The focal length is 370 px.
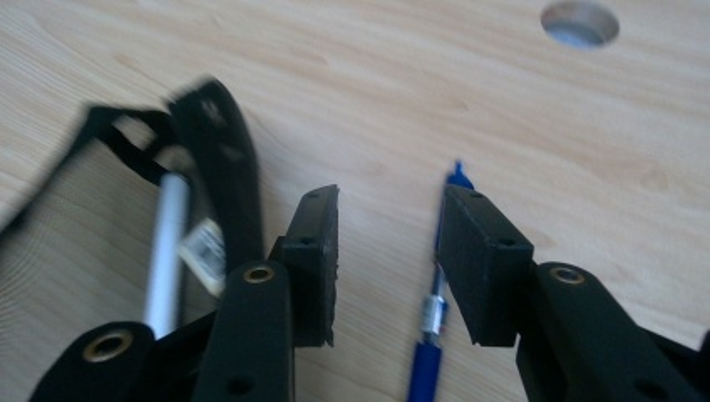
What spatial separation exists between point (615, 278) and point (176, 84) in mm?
278

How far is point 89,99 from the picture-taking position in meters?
0.243

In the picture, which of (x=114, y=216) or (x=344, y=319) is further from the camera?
(x=114, y=216)

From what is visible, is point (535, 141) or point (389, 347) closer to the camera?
point (389, 347)

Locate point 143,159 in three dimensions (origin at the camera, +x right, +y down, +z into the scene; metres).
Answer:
(-0.109, -0.021, 0.187)

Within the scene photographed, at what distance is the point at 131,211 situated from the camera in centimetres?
20.1

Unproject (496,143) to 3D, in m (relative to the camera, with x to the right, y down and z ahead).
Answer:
(0.081, -0.033, 0.206)

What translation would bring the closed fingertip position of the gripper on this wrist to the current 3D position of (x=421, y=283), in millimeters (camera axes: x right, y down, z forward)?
(23, 33, 61)

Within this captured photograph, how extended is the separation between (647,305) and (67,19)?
42.3cm

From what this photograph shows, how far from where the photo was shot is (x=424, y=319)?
15.7 cm

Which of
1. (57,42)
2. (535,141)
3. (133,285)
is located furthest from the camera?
(57,42)

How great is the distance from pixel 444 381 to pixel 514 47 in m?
0.208

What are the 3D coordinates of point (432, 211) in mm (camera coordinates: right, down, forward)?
(41, 6, 190)

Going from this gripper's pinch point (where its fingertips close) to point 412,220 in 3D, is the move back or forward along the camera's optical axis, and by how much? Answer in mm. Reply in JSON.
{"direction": "forward", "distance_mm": 76}

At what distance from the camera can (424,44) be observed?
245 mm

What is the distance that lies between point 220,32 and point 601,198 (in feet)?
0.881

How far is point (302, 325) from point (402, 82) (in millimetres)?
189

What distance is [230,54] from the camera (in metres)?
0.254

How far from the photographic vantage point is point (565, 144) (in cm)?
20.2

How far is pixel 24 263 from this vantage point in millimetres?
191

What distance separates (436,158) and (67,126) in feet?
0.768

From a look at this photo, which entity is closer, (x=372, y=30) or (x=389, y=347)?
(x=389, y=347)

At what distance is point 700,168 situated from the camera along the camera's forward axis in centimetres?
19.1

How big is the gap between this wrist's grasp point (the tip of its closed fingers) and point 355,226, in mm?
77

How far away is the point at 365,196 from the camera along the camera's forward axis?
196mm

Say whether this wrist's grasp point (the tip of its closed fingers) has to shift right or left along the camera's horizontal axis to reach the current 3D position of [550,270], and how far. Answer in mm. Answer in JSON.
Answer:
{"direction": "right", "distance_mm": 29}

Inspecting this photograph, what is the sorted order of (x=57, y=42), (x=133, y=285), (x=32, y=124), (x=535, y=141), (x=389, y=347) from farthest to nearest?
(x=57, y=42) > (x=32, y=124) > (x=535, y=141) > (x=133, y=285) > (x=389, y=347)
